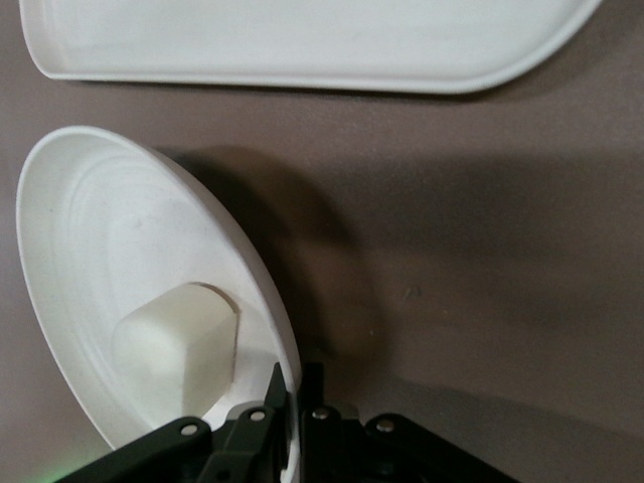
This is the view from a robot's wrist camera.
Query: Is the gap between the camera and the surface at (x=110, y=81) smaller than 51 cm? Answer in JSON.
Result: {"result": true}
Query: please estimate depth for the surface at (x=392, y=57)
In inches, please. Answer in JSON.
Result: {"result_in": 4.9}
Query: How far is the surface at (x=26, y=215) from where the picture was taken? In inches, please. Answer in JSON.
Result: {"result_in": 7.3}
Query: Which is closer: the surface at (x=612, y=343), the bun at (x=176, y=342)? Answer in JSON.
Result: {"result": "surface at (x=612, y=343)"}
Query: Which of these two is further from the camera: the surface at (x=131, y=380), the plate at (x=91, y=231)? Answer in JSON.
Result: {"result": "plate at (x=91, y=231)"}
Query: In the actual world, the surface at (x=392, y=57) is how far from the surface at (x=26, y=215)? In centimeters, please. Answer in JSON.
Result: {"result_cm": 18.3}
